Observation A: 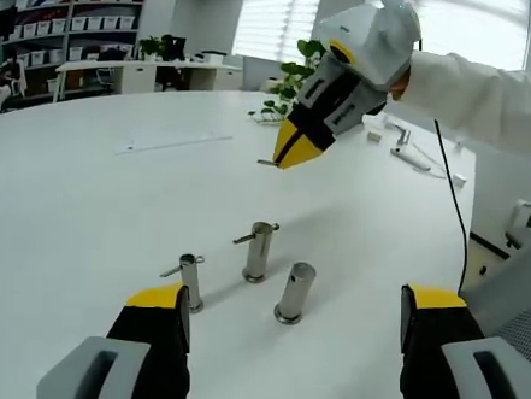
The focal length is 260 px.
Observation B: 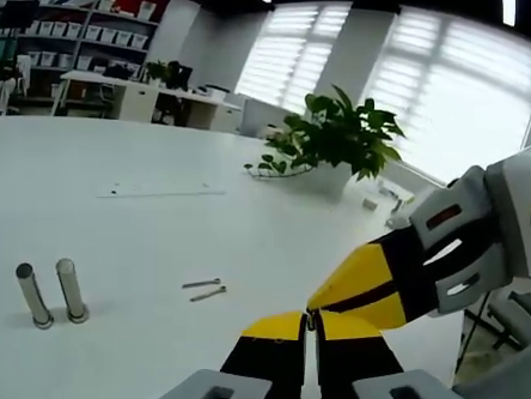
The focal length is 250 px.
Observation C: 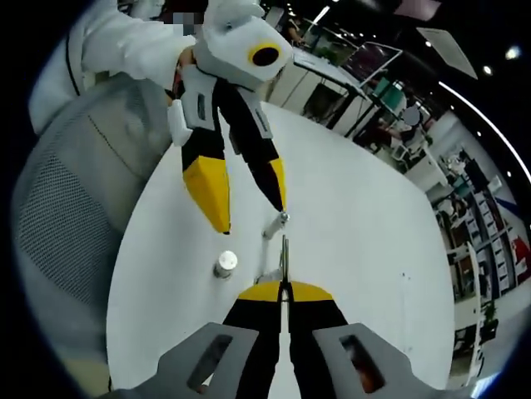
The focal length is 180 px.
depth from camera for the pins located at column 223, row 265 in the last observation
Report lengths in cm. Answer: 16.0 centimeters.
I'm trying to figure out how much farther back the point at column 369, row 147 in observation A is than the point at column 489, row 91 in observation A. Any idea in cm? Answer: 61.0 centimeters.
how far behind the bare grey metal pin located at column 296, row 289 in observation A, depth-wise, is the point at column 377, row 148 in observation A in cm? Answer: 60.5 centimeters.
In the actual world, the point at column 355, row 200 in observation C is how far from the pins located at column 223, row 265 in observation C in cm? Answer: 35.8 centimeters.
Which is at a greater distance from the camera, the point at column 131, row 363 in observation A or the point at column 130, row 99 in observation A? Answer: The point at column 130, row 99 in observation A.
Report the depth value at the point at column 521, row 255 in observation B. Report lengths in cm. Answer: 8.7 centimeters.
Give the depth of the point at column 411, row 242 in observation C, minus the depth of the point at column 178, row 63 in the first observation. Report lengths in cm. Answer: -233.9 centimeters.
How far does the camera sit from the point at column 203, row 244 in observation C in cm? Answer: 22.6 centimeters.
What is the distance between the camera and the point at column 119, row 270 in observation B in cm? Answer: 26.4 centimeters.
